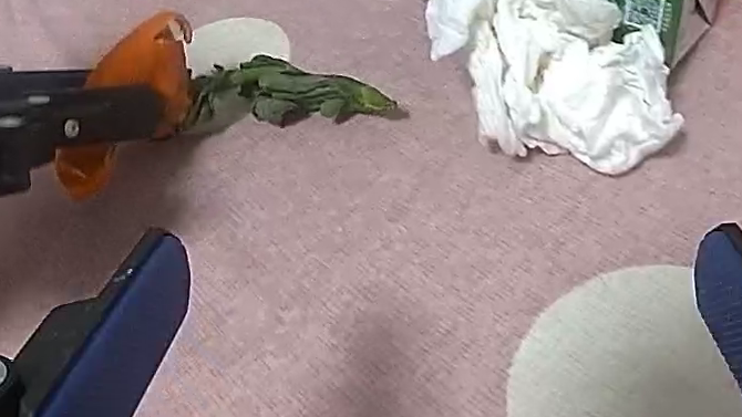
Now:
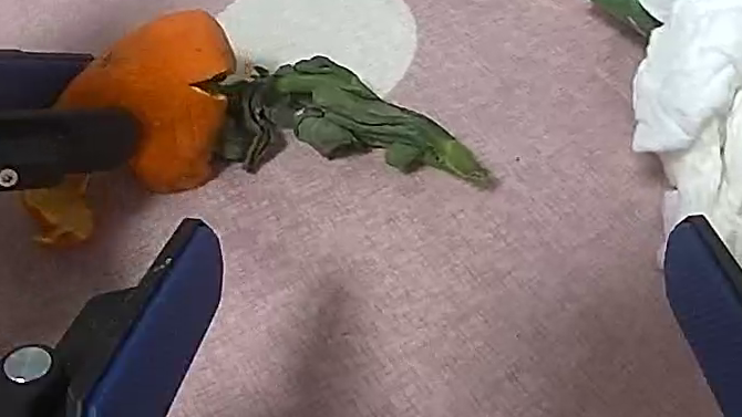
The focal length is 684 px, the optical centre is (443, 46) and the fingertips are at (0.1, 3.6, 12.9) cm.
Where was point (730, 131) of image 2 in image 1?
[498, 26]
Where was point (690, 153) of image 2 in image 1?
[473, 50]
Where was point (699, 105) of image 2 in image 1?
[462, 11]
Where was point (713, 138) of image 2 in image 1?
[487, 35]
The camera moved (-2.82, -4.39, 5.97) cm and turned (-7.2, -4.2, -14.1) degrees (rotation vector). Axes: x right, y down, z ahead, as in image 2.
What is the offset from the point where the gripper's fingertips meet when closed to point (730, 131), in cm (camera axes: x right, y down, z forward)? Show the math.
Match in image 1: (498, 26)
Lens distortion: large, but it has little effect on this depth
Corrected for the turn = (498, 26) rotated by (7.2, 4.2, 14.1) degrees = (563, -40)
Shift in y = -40 - 131 = -171 px
Pixels from centre = -40 - 46 = -86 px
Depth = (focal length * move down - pixels from centre * move ahead) / shift = (684 * (-4.39) - (-86) * 5.97) / (-171) = (-3002.76 - (-513.42)) / (-171) = -2489.34 / (-171) = 14.6 cm
Right of the camera ~ 6.6 cm
Down from the camera ~ 2.0 cm
Offset = (right, down, depth) - fingertips = (6.6, 2.0, 14.6) - (0.1, 3.6, 12.9) = (6.5, -1.6, 1.7) cm
If I closed now, would that point be between the fingertips? no
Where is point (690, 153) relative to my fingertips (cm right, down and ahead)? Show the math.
Match in image 1: (473, 50)
Lens distortion: small
Corrected for the turn = (473, 50) rotated by (7.2, 4.2, 14.1) degrees = (532, -22)
Shift in y = -22 - 153 = -175 px
Pixels from centre = -22 - 46 = -68 px
Depth = (focal length * move down - pixels from centre * move ahead) / shift = (684 * (-4.39) - (-68) * 5.97) / (-175) = (-3002.76 - (-405.96)) / (-175) = -2596.8 / (-175) = 14.8 cm
Right of the camera ~ 5.7 cm
Down from the camera ~ 2.5 cm
Offset = (right, down, depth) - fingertips = (5.7, 2.5, 14.8) - (0.1, 3.6, 12.9) = (5.6, -1.1, 1.9) cm
If I closed now, would that point be between the fingertips? no
